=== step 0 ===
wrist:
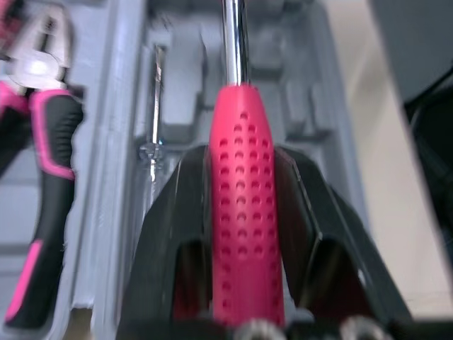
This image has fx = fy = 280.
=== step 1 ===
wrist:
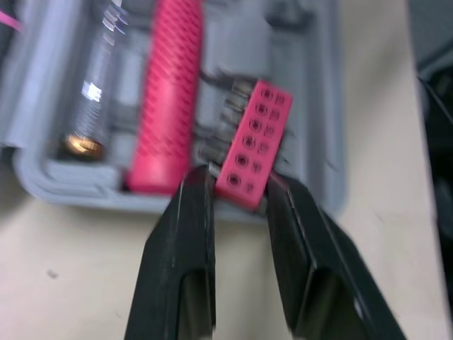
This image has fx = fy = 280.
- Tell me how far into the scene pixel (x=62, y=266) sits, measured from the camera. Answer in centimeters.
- 11.7 cm.
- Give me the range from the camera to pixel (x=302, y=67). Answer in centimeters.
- 13.4 cm.
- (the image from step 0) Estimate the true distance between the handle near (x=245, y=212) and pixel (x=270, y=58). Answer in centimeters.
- 13.6 cm.
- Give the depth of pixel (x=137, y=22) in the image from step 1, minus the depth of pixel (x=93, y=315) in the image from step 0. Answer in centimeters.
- 3.1 cm.
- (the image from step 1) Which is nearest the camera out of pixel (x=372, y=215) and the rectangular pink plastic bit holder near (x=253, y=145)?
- The rectangular pink plastic bit holder near (x=253, y=145).
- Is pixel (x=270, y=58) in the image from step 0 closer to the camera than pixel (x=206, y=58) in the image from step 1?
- No.
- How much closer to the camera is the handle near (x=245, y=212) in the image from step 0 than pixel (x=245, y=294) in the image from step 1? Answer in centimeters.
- 3.4 cm.
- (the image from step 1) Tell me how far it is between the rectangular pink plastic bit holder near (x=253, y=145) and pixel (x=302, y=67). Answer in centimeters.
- 6.0 cm.
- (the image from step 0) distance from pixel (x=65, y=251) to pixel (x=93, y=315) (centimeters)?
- 2.7 cm.
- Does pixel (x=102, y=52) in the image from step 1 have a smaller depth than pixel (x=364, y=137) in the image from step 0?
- Yes.
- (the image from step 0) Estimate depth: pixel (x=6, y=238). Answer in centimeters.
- 12.0 cm.
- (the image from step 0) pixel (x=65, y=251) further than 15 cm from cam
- No.
